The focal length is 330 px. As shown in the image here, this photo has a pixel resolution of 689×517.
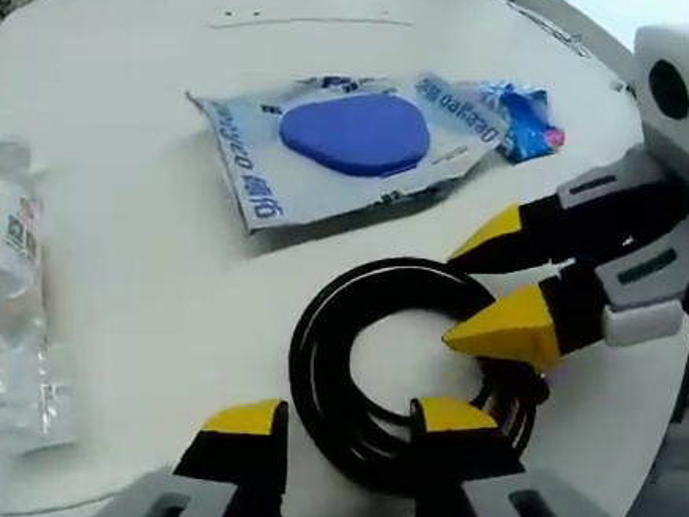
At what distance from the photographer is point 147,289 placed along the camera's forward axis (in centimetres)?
13.6

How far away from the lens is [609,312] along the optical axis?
86mm

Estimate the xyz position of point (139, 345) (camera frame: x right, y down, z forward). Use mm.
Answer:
(-90, 39, 123)

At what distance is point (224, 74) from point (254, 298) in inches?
7.69

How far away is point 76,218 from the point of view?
14.1 cm

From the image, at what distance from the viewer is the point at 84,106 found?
0.600 feet

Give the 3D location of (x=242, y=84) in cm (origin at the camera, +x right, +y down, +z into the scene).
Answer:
(-8.1, -13.6, 22.6)

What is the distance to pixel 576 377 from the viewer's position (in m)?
0.164

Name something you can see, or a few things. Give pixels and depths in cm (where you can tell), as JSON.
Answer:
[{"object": "wipes pack", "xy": [341, 156], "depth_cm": 18.8}, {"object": "black coiled cable", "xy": [388, 385]}, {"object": "small blue packet", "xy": [522, 133], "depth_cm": 27.7}, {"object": "white round counter", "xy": [152, 117], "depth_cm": 19.0}]

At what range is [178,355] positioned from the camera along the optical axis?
0.126 metres

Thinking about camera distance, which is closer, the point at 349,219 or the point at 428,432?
the point at 428,432

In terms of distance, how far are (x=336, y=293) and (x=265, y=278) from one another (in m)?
0.035

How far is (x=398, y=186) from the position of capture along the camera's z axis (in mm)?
190

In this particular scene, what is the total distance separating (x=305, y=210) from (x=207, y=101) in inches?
3.57

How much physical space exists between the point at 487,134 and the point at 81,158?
294 mm

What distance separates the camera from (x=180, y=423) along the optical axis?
0.369 ft

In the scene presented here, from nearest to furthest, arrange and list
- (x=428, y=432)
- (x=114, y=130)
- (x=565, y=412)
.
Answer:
1. (x=428, y=432)
2. (x=565, y=412)
3. (x=114, y=130)

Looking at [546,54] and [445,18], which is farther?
[546,54]
